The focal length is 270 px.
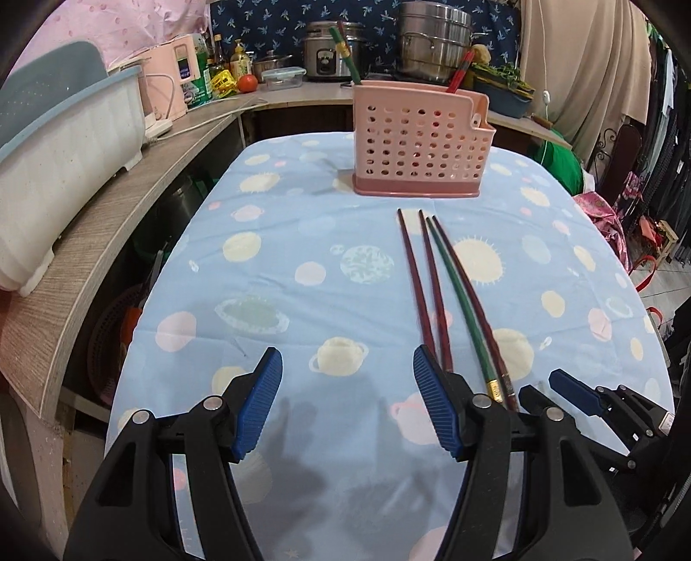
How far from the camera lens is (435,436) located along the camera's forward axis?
0.16 m

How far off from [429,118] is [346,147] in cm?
21.9

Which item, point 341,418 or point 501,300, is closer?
point 341,418

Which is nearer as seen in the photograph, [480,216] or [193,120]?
[480,216]

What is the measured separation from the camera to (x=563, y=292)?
0.23m

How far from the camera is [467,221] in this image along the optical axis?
0.980 feet

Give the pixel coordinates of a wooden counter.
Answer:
(108, 225)

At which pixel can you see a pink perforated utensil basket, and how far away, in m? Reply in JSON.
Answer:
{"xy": [417, 143], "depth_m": 0.280}

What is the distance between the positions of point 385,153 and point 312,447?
31.0 centimetres

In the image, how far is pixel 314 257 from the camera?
263 millimetres

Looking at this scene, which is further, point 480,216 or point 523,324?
point 480,216

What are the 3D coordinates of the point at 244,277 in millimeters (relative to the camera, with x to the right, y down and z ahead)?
(-100, -2, 248)

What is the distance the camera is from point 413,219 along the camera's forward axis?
0.30 metres

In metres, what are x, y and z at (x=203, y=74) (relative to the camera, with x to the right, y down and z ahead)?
(-0.444, -0.639, 0.547)

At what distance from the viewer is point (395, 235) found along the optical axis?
0.28 m

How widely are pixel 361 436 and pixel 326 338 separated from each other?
0.08 meters

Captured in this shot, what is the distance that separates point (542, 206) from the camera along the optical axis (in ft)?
1.09

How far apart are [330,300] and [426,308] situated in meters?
0.08

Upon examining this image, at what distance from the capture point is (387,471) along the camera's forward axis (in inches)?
5.62

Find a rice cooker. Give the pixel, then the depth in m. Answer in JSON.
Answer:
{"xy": [322, 56], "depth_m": 0.679}
